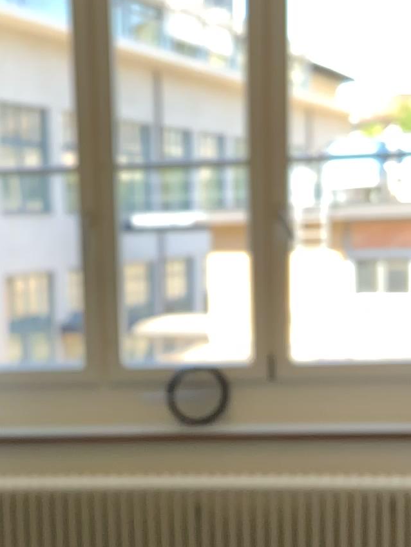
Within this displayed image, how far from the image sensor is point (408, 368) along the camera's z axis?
12.7ft

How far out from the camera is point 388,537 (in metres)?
3.63

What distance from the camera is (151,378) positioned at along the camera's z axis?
388 cm

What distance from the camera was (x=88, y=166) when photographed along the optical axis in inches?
150

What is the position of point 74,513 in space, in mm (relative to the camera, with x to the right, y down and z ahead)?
(-451, 831, 3569)

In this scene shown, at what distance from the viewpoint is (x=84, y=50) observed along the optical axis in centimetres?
378

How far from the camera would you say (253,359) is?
3861mm

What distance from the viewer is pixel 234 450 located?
12.2 ft

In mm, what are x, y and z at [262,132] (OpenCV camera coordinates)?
(199, -496, 3776)

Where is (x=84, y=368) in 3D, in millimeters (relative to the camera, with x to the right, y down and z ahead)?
(-451, 355, 3876)

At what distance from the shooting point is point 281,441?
12.2 feet

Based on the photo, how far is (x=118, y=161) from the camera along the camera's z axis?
3810 millimetres
